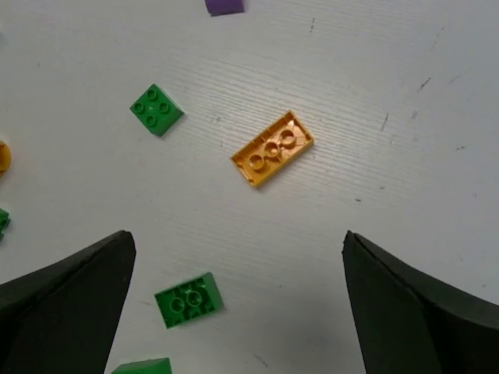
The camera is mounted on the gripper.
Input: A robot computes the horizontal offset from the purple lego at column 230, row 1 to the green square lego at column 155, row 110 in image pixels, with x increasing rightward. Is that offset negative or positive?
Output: negative
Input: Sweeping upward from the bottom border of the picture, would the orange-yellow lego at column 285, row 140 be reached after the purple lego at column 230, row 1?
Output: no
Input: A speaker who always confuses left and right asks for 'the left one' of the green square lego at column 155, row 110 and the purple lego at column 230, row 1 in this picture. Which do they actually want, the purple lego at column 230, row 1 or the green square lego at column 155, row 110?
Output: the purple lego
